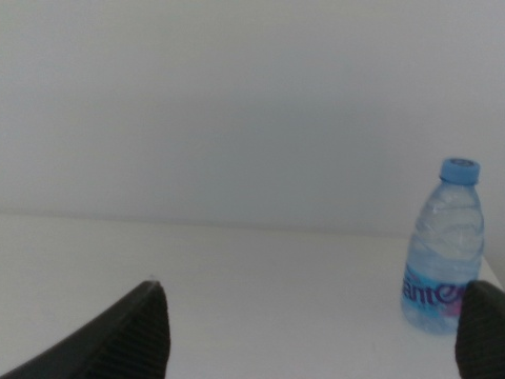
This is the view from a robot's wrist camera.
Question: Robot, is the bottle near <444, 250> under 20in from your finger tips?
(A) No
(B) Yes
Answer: B

